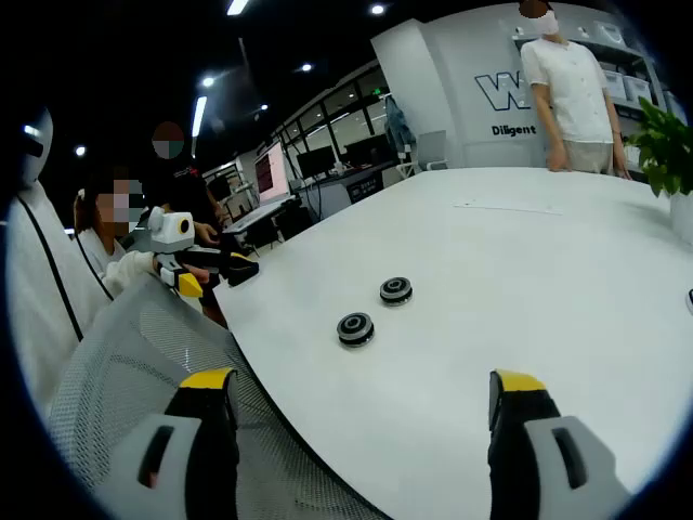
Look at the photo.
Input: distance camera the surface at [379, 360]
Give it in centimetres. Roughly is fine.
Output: I'd estimate 22 cm.
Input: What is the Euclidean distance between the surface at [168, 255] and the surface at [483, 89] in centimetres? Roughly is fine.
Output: They're about 288 cm apart.
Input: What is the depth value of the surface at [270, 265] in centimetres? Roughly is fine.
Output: Depth: 58 cm.
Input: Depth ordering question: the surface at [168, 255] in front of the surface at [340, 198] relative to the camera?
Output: yes
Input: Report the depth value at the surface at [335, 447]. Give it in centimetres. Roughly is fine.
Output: Looks like 15 cm.
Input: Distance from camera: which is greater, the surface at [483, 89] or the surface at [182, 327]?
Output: The surface at [483, 89] lies farther out.
